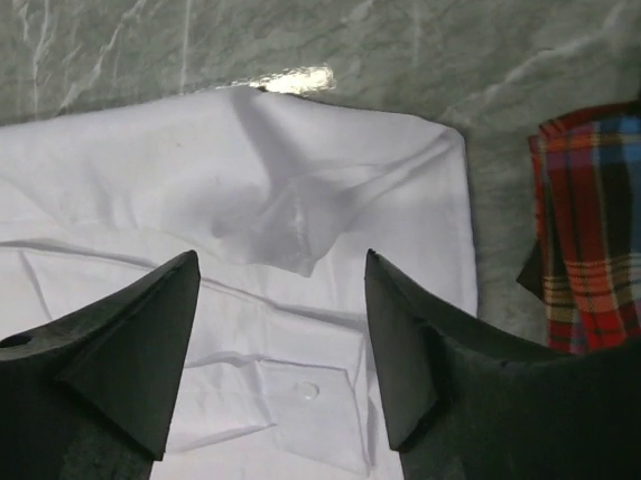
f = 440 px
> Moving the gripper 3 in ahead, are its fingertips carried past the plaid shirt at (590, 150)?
Yes
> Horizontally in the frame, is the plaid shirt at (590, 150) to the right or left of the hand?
Right
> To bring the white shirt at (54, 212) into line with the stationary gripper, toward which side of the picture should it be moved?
Right
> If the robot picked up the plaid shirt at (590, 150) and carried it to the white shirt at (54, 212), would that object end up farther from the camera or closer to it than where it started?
Farther
